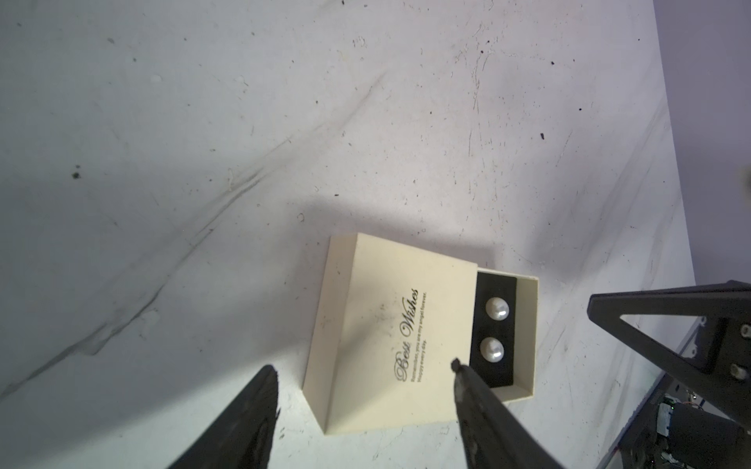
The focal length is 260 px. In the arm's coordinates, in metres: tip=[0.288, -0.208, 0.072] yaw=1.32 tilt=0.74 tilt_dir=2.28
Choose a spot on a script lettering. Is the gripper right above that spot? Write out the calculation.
Script lettering: at (408, 332)
Spot straight below the gripper: (348, 361)
Offset right in the image ≈ 0.031 m
Offset up in the image ≈ 0.008 m
Image right, in the arm's axes = (cos(yaw), sin(yaw)) = (cos(1.32), sin(1.32)) = (0.248, 0.969)
Image up, in the arm's axes = (-sin(yaw), cos(yaw)) = (-0.969, 0.248)
Move = offset right · image right + offset up · image up = 0.031 · (0.248, 0.969) + 0.008 · (-0.969, 0.248) = (0.000, 0.032) m
Target = tip + move = (0.288, -0.208) + (0.000, 0.032) = (0.288, -0.176) m
Length of the move = √(0.000² + 0.032²) = 0.032 m
Lined up (within 0.02 m)? 0.032 ≥ 0.02, so no
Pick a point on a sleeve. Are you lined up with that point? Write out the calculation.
Sleeve: at (365, 292)
Spot straight below the gripper: (348, 361)
Offset right in the image ≈ 0.007 m
Offset up in the image ≈ 0.028 m
Image right, in the arm's axes = (cos(yaw), sin(yaw)) = (cos(1.32), sin(1.32)) = (0.248, 0.969)
Image up, in the arm's axes = (-sin(yaw), cos(yaw)) = (-0.969, 0.248)
Move = offset right · image right + offset up · image up = 0.007 · (0.248, 0.969) + 0.028 · (-0.969, 0.248) = (-0.025, 0.014) m
Target = tip + move = (0.288, -0.208) + (-0.025, 0.014) = (0.263, -0.194) m
Length of the move = √((-0.025)² + 0.014²) = 0.029 m
Lined up (within 0.02 m)? 0.029 ≥ 0.02, so no
